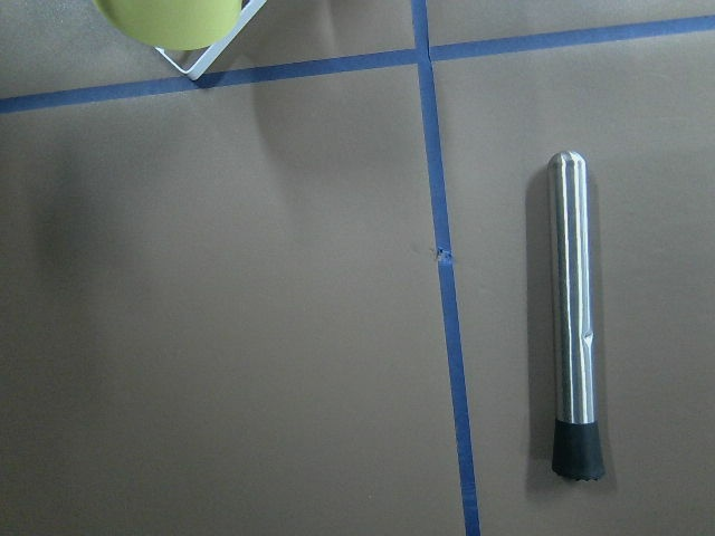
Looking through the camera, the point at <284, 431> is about 355 millimeters away.
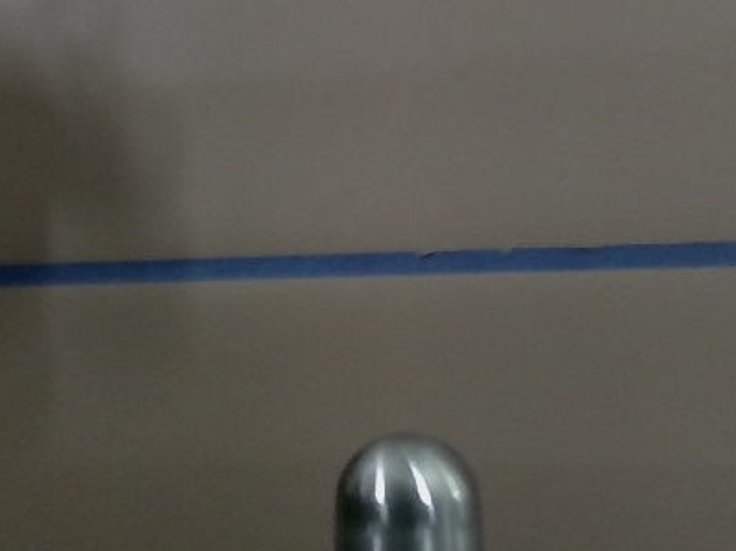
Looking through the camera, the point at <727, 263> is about 307 millimeters away.
